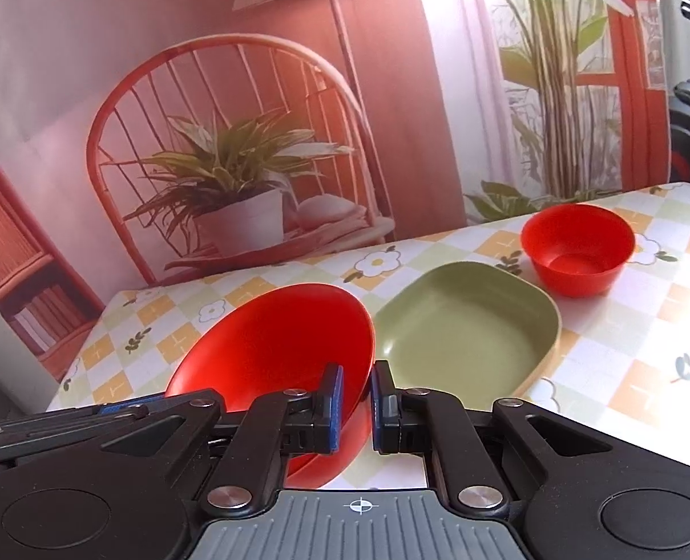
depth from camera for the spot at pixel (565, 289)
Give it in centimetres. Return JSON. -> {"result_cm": 35.9}
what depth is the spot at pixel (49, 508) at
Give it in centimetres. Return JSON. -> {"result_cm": 4.6}
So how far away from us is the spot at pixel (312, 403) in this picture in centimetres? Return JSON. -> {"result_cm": 10.5}
